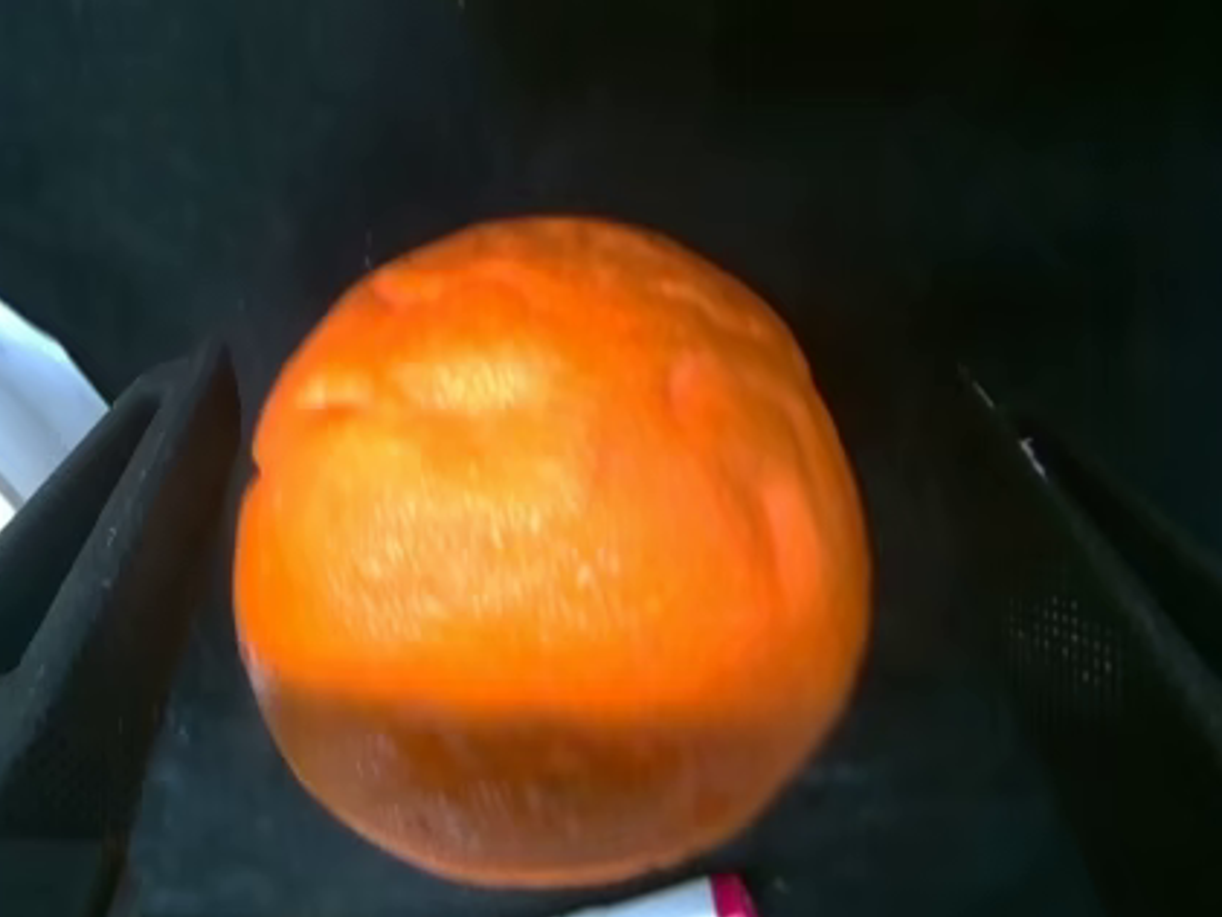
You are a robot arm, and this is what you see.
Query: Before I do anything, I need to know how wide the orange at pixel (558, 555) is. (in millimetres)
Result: 61
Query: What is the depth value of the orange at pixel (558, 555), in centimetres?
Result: 7.8
